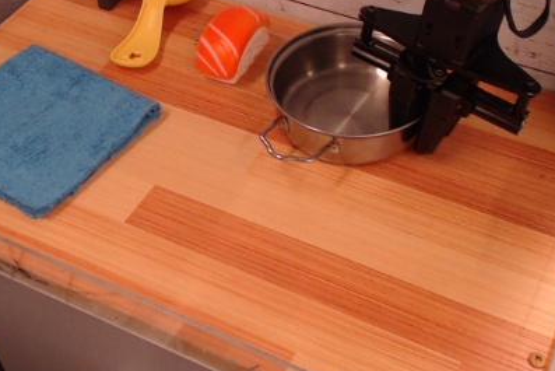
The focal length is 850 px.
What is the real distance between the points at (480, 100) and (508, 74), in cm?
2.0
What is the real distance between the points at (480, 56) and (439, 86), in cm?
2.6
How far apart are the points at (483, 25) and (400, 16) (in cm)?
5.0
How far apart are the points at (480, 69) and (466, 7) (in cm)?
3.8
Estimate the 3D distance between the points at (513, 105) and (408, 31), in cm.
6.6
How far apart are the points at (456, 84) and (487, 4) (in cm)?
5.9
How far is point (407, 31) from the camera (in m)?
0.444
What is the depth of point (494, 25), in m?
0.441
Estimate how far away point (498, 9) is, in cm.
43.0
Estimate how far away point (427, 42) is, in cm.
42.9
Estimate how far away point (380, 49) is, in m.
0.461
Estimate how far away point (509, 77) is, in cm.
42.5
